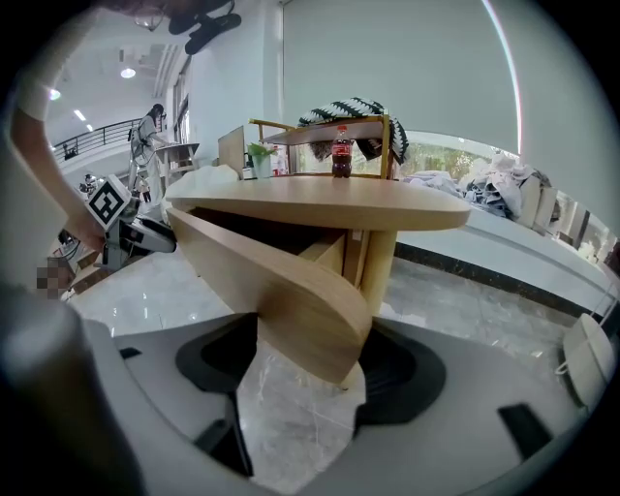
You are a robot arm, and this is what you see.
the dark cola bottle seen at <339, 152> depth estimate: 0.38 m
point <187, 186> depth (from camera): 1.30 m
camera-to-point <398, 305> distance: 0.53 m
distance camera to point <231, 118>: 1.17 m
